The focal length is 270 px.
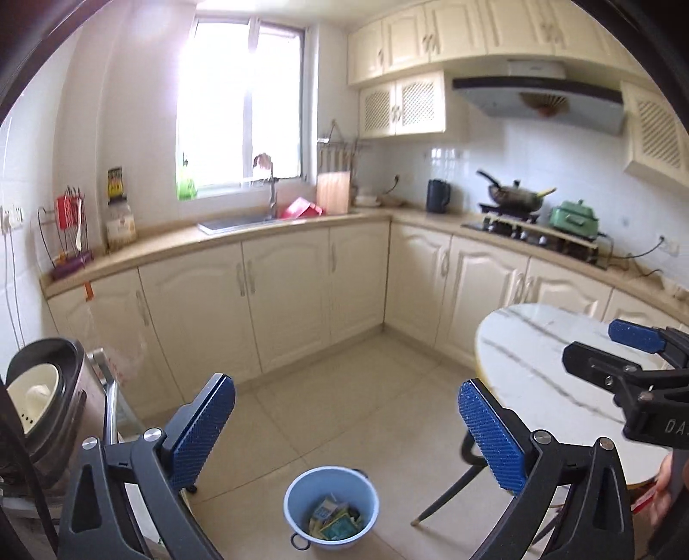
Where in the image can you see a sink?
[240, 221]

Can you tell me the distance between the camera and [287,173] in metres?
1.73

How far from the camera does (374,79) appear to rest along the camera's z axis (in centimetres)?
155.0

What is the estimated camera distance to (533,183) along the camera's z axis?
1.31 m

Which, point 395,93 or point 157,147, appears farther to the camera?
point 395,93

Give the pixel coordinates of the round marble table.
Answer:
[538,353]

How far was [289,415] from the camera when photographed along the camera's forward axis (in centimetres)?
128.3

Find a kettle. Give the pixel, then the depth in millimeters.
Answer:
(436,196), 1747 millimeters

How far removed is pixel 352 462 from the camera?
1045 millimetres

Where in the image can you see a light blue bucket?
(331, 508)

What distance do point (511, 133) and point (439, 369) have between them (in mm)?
1622

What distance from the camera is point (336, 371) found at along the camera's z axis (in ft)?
5.33

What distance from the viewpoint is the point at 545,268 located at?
0.98 meters

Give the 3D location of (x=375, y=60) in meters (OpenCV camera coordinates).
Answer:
(0.210, -1.718, 1.444)

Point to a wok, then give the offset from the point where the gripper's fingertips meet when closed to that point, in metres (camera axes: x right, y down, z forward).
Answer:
[514,196], offset (0.907, -0.573, 1.087)

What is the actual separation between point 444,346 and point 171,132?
2019 mm

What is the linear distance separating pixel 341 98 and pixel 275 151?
0.66m

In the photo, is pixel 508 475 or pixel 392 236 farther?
pixel 392 236

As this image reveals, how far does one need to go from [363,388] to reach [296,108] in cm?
190.3

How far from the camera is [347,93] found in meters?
1.66

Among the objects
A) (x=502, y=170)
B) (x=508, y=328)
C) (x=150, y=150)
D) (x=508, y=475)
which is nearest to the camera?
(x=508, y=475)

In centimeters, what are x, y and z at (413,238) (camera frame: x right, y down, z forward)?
(38.8, -33.7, 153.8)

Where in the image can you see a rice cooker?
(38, 409)
